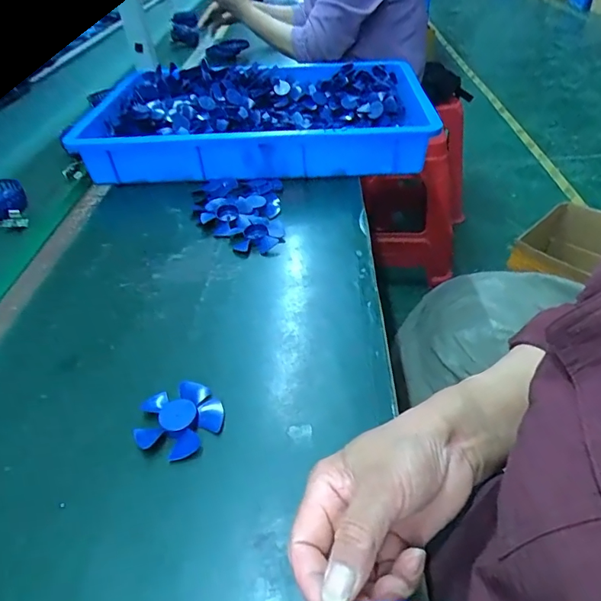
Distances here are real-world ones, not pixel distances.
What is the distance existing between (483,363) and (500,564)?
68.1cm

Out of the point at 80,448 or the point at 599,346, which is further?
the point at 80,448

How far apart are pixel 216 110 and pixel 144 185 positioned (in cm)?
19.0

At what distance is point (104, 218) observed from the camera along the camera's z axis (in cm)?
66.7

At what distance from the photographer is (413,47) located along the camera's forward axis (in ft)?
3.667

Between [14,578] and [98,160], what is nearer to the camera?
[14,578]

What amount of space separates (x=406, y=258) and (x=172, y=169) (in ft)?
3.189

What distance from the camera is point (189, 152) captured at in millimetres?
682

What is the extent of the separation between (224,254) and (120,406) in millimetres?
239

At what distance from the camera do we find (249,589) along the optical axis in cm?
29.1

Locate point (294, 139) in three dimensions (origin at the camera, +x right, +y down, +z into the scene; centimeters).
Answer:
(-0.8, -23.8, 67.2)

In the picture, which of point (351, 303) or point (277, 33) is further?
point (277, 33)

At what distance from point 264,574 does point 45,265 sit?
1.573ft

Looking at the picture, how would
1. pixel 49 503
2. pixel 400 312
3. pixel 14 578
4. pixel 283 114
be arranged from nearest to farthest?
pixel 14 578 < pixel 49 503 < pixel 283 114 < pixel 400 312

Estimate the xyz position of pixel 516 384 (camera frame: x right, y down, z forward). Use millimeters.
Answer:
(144, 56, 302)

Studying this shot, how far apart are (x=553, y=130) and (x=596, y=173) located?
442mm

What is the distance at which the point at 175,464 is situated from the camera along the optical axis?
36.1 cm

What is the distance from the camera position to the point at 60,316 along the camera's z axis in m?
0.498

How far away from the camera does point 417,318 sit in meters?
1.021

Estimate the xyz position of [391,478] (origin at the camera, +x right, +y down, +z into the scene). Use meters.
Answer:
(0.049, 0.095, 0.242)

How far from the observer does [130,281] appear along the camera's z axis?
1.802ft

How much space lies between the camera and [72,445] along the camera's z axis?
37.9 cm

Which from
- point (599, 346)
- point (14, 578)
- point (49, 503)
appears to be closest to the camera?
point (599, 346)
